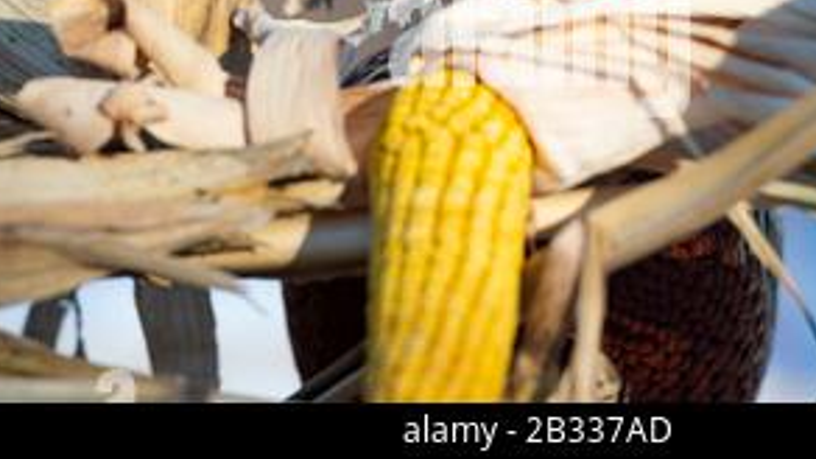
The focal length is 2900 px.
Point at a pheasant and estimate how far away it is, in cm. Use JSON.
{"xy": [487, 205], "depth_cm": 87.9}
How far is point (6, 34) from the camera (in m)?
1.049
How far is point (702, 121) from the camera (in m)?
0.916
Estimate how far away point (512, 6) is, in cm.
96.0
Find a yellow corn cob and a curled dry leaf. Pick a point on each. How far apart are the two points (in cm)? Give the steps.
Yellow corn cob: at (445, 242), depth ≈ 86.8 cm
Curled dry leaf: at (680, 68), depth ≈ 92.8 cm
Offset in the image plane ≈ 9.0 cm
Depth offset = 92.8 - 86.8 = 6.0 cm
Total distance = √(offset in the image plane² + depth offset²) = √(9.0² + 6.0²) = 10.8 cm
